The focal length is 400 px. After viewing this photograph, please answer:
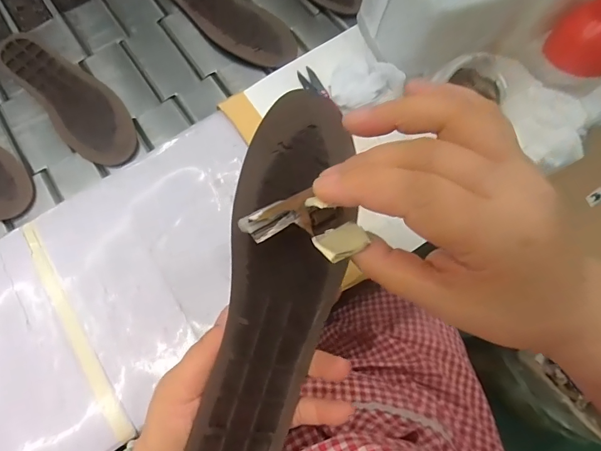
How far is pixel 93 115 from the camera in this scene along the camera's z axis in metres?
0.482

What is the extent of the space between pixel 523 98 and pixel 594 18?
88 millimetres

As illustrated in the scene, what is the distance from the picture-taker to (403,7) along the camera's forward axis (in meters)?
0.412

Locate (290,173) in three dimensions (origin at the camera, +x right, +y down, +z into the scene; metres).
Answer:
(-0.008, -0.033, 0.253)

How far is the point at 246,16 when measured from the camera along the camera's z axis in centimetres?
54.8

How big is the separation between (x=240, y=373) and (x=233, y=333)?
0.087 ft

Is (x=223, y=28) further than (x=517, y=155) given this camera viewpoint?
Yes

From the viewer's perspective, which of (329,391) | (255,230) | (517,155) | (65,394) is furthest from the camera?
(329,391)

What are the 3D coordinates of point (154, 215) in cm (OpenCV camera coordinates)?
(-15.7, -1.1, 40.5)

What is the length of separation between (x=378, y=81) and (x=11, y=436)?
51.1cm

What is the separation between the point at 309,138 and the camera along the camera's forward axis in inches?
10.20

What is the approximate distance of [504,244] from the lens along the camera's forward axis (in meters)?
0.162

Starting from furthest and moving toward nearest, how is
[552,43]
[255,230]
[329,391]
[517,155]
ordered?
[552,43]
[329,391]
[255,230]
[517,155]

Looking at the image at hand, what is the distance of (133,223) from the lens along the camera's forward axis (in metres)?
0.403

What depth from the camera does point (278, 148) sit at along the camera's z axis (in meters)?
0.250

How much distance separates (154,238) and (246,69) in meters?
0.273

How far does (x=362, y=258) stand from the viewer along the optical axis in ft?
0.671

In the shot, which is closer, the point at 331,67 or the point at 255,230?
the point at 255,230

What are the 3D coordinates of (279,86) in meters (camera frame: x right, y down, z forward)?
(-0.028, -0.164, 0.464)

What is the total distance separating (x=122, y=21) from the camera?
1.787ft

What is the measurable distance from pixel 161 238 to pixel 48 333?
0.143m

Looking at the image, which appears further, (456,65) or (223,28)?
(223,28)

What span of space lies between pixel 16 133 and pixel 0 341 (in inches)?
10.87
